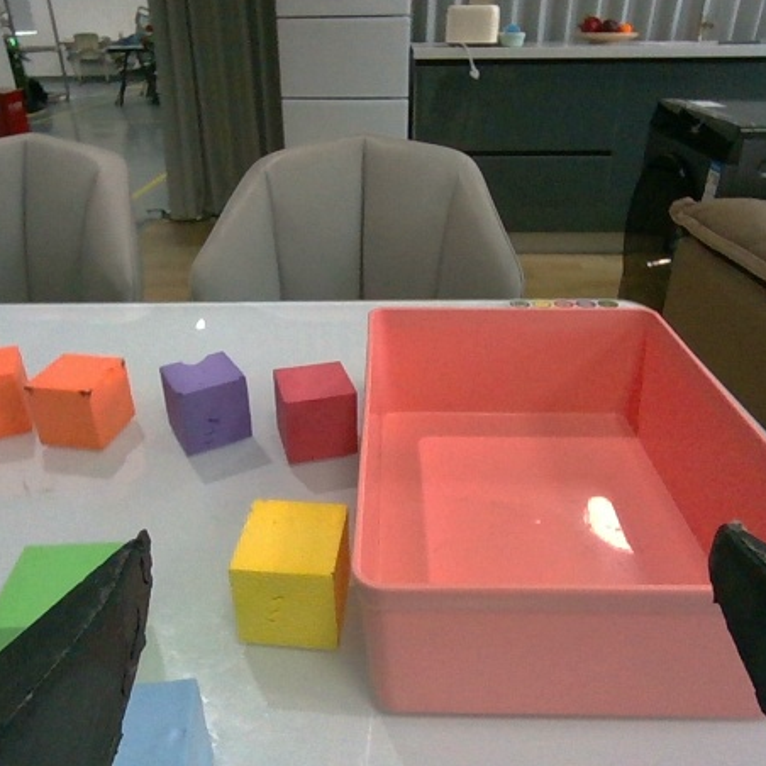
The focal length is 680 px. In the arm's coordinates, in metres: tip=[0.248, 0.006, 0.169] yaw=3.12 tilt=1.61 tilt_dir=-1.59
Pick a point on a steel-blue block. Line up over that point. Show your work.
Steel-blue block: pixel (161, 741)
Spot straight below the gripper: below the image
Offset right in the image ~ -0.094 m
Offset up in the image ~ 0.106 m
Image right, in the arm's axes = (cos(yaw), sin(yaw)) = (cos(3.12), sin(3.12)) = (-1.000, 0.022)
Image up, in the arm's axes = (-sin(yaw), cos(yaw)) = (-0.022, -1.000)
Move = offset right * image right + offset up * image up = -0.094 * (-1.000, 0.022) + 0.106 * (-0.022, -1.000) = (0.092, -0.108) m
New position = tip + move = (0.248, 0.006) + (0.092, -0.108) = (0.340, -0.102) m
Distance to move = sqrt(0.092**2 + (-0.108)**2) = 0.142 m
Already lined up (within 0.02 m)? 0.142 >= 0.02, so no
